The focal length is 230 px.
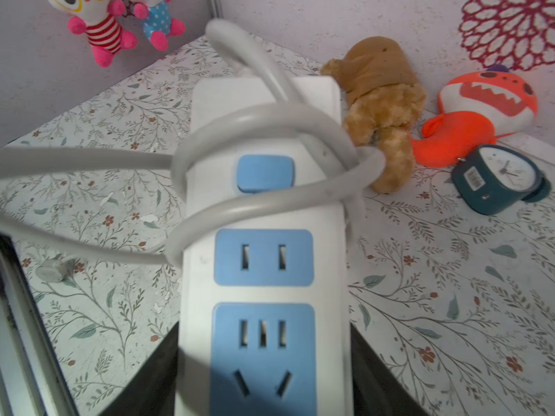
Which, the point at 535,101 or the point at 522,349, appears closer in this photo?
the point at 522,349

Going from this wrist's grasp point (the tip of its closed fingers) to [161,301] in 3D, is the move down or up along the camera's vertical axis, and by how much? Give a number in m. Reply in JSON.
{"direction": "down", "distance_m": 0.073}

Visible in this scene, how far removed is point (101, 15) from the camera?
48.5 cm

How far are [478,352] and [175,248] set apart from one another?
0.373 meters

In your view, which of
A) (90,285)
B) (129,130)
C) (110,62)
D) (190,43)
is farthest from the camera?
(190,43)

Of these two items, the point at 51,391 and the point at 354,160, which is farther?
the point at 51,391

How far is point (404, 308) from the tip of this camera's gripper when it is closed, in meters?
0.285

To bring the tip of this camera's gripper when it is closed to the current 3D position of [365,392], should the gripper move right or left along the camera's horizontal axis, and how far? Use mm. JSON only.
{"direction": "right", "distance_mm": 32}

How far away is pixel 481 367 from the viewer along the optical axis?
28.2cm

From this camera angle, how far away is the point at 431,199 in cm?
39.0

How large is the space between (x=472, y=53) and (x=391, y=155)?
0.844ft

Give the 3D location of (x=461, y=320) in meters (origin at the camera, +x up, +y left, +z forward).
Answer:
(-0.131, -0.228, 0.306)

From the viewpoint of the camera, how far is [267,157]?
8.0cm

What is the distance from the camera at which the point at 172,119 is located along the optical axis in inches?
19.92

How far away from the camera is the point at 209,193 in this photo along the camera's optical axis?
7.9 centimetres

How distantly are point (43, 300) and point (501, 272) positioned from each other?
64.5cm

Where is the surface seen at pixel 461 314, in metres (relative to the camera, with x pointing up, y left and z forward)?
(-0.125, -0.231, 0.310)

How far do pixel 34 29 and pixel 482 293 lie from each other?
0.933 metres

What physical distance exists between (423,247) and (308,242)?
34.2cm

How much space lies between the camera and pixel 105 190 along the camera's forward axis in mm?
413

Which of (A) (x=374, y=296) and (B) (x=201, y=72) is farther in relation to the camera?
(B) (x=201, y=72)

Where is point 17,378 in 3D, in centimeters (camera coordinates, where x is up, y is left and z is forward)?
(-20.0, 32.7, 27.6)

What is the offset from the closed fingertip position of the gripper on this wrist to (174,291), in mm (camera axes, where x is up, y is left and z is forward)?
(-62, 142, 230)

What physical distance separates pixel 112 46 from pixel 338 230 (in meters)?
0.728

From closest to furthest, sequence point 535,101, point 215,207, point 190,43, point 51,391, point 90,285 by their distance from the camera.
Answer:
point 215,207 < point 51,391 < point 90,285 < point 535,101 < point 190,43

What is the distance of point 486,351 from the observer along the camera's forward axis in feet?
0.952

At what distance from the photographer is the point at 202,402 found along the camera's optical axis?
0.223 feet
